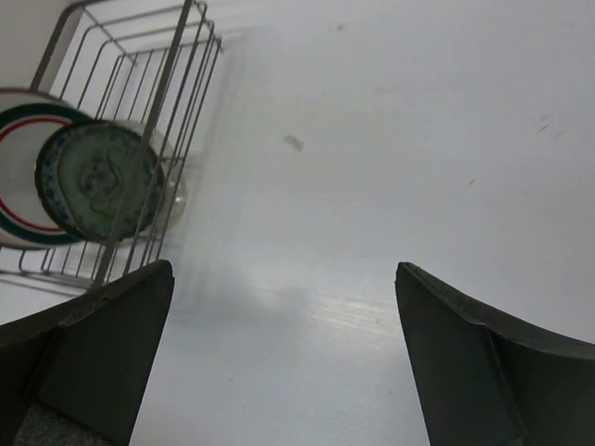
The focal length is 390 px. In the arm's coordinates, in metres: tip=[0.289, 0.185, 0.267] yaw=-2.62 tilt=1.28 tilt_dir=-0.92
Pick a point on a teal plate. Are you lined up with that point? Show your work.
Teal plate: at (101, 179)
Where the gripper would land, going straight down: (398, 331)
Gap right in the image ~ -0.318 m
Gap up in the image ~ 0.178 m
Image right, in the arm's axes = (cos(yaw), sin(yaw)) = (cos(-2.62), sin(-2.62)) = (-0.867, -0.498)
Image up, in the arm's axes = (-sin(yaw), cos(yaw)) = (0.498, -0.867)
Move = gap right * image right + gap up * image up = -0.318 * (-0.867, -0.498) + 0.178 * (0.498, -0.867) = (0.364, 0.004) m
Target = tip + move = (0.289, 0.185) + (0.364, 0.004) = (0.653, 0.189) m
Distance to move = sqrt(0.364**2 + 0.004**2) = 0.364 m
Lined up (within 0.02 m)? 0.364 >= 0.02, so no
